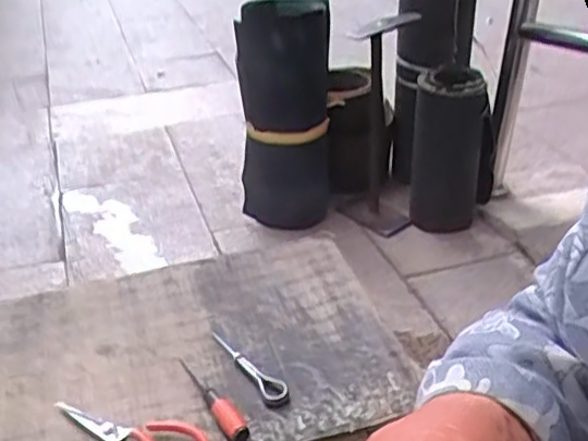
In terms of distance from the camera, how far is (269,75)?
1.131 metres

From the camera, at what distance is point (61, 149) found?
1513 mm

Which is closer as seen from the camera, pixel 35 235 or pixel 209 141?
pixel 35 235

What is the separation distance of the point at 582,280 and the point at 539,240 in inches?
41.75

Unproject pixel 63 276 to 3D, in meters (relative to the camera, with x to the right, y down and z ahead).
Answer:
(-0.418, 0.101, 1.251)

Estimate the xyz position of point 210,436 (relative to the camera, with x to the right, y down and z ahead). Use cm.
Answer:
(-8.4, 21.8, 69.8)

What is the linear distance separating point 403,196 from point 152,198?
1.649 feet

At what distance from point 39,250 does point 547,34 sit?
3.381 ft

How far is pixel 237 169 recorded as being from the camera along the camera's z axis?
1468 millimetres

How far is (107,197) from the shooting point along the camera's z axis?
4.619ft

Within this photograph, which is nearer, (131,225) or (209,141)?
(131,225)

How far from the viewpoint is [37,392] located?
0.764 m

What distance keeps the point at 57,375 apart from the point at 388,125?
86.2 cm

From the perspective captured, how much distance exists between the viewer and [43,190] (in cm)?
142.5

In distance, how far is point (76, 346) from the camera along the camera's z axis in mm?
823

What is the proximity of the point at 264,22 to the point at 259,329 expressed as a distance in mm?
563

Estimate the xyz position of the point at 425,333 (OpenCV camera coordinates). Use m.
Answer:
(0.209, 0.181, 1.104)

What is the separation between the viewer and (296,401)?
732mm

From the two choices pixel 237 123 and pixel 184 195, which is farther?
pixel 237 123

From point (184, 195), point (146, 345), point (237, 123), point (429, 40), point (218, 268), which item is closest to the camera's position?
point (146, 345)

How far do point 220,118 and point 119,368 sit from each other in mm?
920

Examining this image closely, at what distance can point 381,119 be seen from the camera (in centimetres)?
136.9

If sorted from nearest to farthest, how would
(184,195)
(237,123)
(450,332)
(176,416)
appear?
(176,416) → (450,332) → (184,195) → (237,123)
